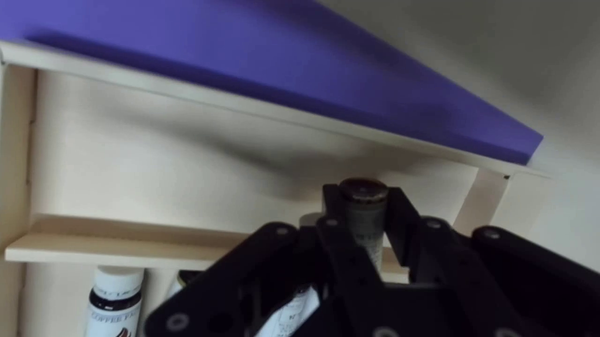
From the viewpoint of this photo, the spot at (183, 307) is 84 mm away.
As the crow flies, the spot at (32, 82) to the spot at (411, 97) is 179 mm.
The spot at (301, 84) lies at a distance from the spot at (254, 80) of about 24 mm.
